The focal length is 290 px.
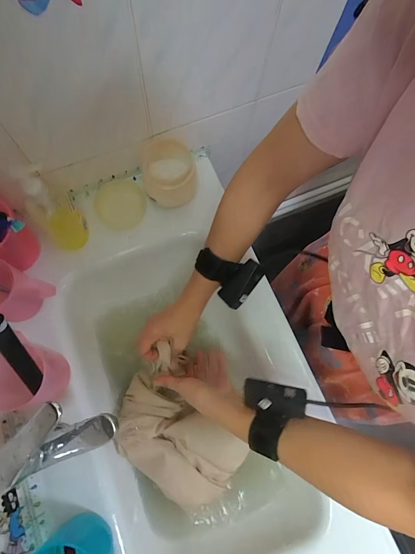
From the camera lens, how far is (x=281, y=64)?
49.0 centimetres

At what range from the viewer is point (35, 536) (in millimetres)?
379

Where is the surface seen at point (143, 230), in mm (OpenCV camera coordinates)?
(-120, -82, 532)

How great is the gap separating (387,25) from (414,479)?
354 millimetres

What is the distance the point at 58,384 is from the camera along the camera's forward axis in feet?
1.37

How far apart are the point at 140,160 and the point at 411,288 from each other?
46.6 cm

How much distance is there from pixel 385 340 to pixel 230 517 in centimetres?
41.3

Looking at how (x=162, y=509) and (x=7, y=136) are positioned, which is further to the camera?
(x=162, y=509)

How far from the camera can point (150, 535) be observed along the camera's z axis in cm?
43.4

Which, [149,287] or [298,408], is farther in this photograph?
[149,287]

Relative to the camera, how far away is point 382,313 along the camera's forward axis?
261mm

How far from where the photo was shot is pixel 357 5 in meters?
0.47

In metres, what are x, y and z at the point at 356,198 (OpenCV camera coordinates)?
(0.117, -0.062, 0.249)

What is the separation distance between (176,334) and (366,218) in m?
0.30

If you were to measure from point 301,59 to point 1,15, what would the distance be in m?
0.42

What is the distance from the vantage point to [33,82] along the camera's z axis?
0.36 meters

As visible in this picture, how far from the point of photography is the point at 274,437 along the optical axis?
337 millimetres

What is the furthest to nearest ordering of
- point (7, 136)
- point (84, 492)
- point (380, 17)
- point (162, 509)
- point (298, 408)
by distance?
point (162, 509) → point (84, 492) → point (7, 136) → point (298, 408) → point (380, 17)

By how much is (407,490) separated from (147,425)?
13.75 inches

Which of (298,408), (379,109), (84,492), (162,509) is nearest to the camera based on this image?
(379,109)

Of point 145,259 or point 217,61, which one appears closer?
point 217,61

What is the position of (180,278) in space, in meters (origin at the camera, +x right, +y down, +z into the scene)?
(-0.058, 0.006, 0.595)

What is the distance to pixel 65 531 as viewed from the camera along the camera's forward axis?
0.37m
